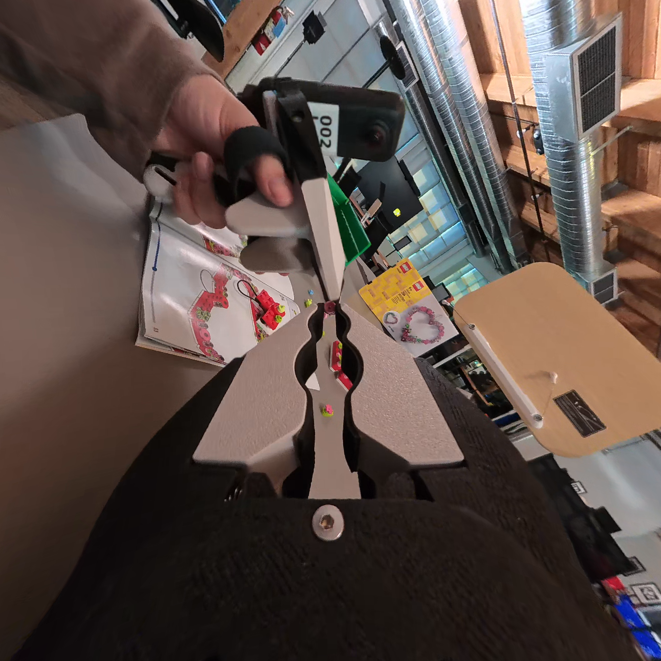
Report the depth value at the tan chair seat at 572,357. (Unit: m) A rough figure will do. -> 0.50
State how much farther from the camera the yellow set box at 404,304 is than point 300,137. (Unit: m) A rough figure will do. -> 0.52
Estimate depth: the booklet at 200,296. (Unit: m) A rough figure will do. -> 0.21
